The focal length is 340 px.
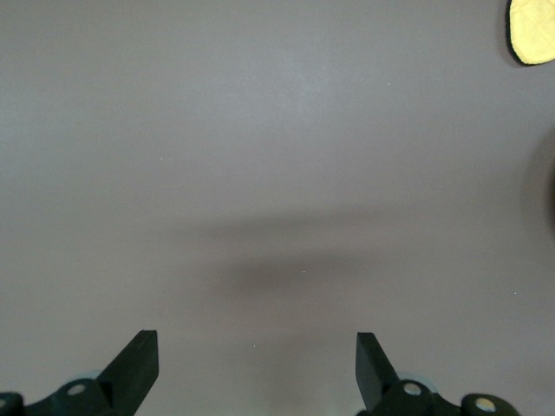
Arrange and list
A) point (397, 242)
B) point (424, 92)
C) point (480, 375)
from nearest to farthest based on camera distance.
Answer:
point (424, 92), point (397, 242), point (480, 375)

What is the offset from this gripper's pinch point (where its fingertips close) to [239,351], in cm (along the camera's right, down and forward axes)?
(-6.2, 18.8, 43.5)

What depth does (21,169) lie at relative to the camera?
1.775ft

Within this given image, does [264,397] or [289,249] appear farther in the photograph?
[264,397]

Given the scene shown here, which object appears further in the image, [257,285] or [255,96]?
[257,285]

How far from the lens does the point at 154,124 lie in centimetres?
52.3

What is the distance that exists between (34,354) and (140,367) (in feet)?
2.124

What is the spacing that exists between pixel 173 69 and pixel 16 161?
300 mm

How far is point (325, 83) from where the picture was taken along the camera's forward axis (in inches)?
19.96

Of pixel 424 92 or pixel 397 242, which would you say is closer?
pixel 424 92

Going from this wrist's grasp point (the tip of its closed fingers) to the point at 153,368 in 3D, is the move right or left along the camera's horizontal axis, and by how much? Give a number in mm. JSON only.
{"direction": "left", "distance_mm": 46}

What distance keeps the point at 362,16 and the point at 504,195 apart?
35.7 cm

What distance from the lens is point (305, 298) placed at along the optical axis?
0.578m

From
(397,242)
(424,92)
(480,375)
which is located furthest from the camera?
(480,375)

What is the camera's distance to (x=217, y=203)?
21.53 inches

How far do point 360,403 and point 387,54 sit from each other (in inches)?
23.70

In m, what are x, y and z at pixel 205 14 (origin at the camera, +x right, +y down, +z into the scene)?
(-0.110, -0.290, 0.490)

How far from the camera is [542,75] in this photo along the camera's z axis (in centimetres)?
50.0

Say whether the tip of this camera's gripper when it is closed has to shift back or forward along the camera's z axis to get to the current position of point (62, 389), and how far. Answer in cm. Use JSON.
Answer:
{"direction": "back", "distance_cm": 6.2}

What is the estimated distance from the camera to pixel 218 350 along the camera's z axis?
600 millimetres

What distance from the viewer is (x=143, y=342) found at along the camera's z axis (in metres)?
0.137

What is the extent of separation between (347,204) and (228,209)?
0.633 feet

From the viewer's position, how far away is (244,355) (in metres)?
0.601

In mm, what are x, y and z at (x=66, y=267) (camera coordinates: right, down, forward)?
(-368, 96, 573)

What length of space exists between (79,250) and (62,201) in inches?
3.38

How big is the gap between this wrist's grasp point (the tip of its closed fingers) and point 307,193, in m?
0.392

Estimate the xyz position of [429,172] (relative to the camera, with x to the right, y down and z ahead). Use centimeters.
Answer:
(23.8, -6.3, 53.2)
